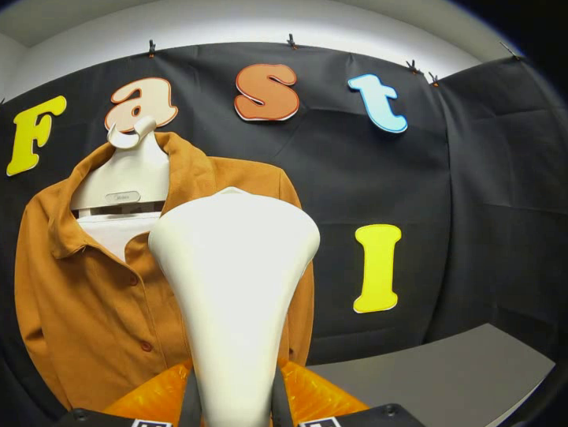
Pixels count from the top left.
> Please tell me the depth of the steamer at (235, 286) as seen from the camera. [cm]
10.8 centimeters.
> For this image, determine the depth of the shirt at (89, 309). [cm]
21.9 centimeters.
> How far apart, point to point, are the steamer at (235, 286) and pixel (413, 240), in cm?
92.0 centimeters.
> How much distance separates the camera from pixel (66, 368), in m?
0.183 meters.
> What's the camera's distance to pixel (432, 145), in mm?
938 millimeters.
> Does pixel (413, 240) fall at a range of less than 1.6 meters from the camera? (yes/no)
Yes.
